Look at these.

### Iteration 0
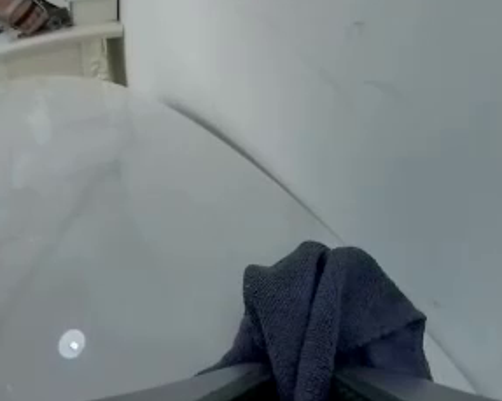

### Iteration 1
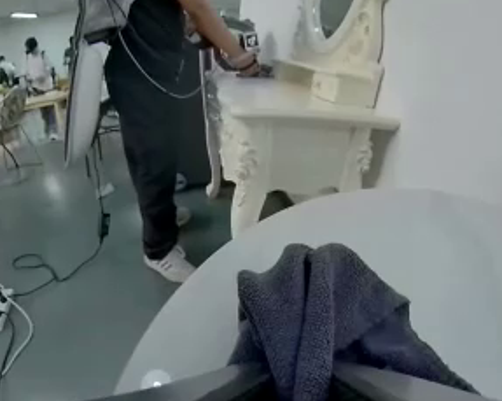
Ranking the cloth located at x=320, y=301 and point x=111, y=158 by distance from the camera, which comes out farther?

Point x=111, y=158 is farther.

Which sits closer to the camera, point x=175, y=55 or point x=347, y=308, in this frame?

The closer one is point x=347, y=308.

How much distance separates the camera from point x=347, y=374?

I'd estimate 7.8 centimetres.

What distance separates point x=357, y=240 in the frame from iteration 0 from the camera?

15.1 centimetres from the camera.

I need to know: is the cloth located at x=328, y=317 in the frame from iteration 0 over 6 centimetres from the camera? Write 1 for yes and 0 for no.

1

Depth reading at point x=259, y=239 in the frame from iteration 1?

That's 19.5 centimetres.

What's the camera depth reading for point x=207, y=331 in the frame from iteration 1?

It's 12.9 centimetres away.

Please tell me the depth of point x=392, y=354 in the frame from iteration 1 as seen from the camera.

Maybe 9.0 centimetres.

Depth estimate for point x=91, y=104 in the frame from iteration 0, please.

Approximately 32.3 centimetres.

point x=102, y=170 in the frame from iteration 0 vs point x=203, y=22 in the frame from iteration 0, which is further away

Looks like point x=203, y=22 in the frame from iteration 0.

